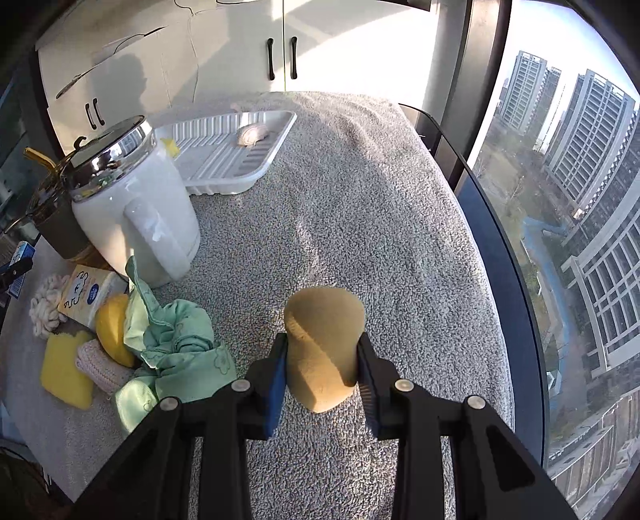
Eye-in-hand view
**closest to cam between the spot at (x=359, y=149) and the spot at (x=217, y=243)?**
The spot at (x=217, y=243)

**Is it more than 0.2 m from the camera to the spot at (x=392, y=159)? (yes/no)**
Yes

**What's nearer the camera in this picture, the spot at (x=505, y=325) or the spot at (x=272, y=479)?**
The spot at (x=272, y=479)

